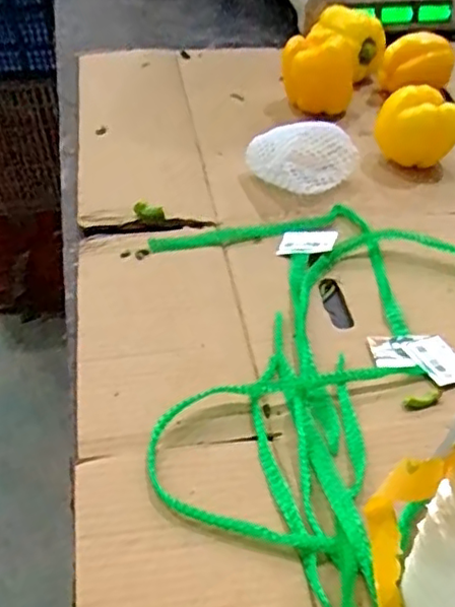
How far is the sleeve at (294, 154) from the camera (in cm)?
73.4
